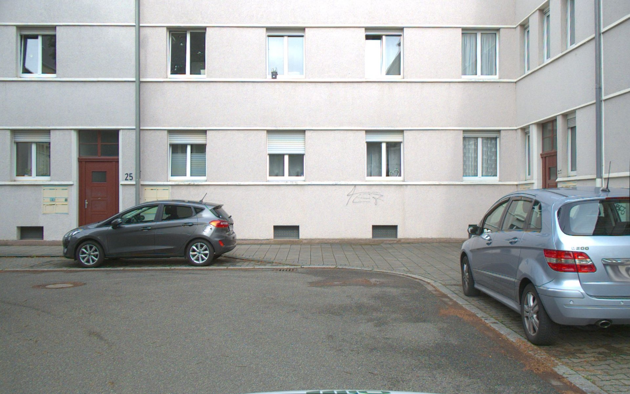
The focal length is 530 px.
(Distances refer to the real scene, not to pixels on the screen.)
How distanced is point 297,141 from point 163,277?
7.32 m

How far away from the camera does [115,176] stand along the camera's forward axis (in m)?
16.3

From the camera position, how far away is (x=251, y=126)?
1620 cm

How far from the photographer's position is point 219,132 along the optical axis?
16.2 meters

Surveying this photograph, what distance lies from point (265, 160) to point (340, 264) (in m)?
5.34

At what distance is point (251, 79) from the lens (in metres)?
16.2

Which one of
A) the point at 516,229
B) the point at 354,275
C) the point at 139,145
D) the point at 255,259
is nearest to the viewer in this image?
the point at 516,229

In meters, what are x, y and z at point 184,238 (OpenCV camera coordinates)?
(-3.08, 0.96, 12.07)

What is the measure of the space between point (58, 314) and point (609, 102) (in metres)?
11.1

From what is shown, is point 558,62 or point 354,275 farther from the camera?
point 558,62

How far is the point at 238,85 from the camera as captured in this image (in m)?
16.2

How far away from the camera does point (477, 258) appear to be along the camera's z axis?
7.82 meters

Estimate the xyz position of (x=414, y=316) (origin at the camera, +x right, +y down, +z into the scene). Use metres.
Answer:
(1.23, 1.51, 6.85)

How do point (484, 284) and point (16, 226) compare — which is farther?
point (16, 226)

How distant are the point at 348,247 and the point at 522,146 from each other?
6.09 meters

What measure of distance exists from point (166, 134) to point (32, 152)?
4.17 meters

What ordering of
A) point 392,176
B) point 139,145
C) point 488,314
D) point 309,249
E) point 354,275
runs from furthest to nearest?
point 392,176
point 139,145
point 309,249
point 354,275
point 488,314

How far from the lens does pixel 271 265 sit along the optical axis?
1221 cm

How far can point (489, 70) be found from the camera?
1668 cm

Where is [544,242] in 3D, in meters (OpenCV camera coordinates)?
(2.37, 0.49, 5.59)

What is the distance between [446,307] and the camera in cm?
742

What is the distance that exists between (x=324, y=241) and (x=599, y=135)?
7.99m

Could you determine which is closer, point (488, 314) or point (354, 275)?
point (488, 314)
